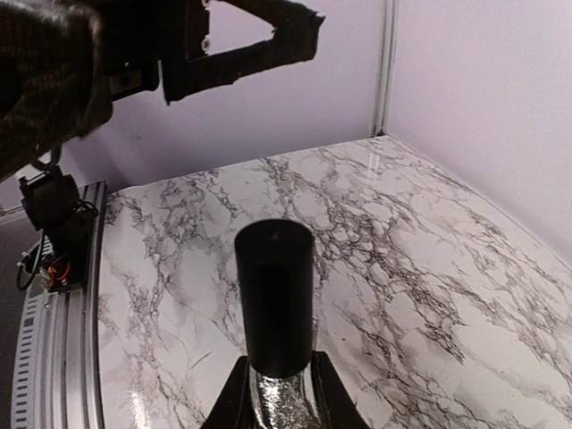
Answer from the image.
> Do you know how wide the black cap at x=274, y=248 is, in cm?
1.4 cm
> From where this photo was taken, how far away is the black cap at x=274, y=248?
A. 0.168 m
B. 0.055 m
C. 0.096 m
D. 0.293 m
B
